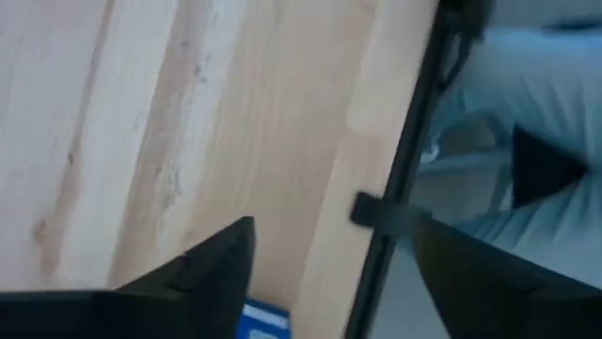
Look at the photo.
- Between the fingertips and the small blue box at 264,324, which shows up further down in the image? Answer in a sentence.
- The small blue box at 264,324 is further down in the image.
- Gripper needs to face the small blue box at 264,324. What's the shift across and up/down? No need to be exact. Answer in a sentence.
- The planar move that aligns the end effector with the small blue box at 264,324 is 4 cm left and 11 cm down.
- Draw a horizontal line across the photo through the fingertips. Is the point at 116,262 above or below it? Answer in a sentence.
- In the photo, the point at 116,262 is below the fingertips.
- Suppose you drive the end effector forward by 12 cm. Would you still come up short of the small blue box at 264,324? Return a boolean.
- false
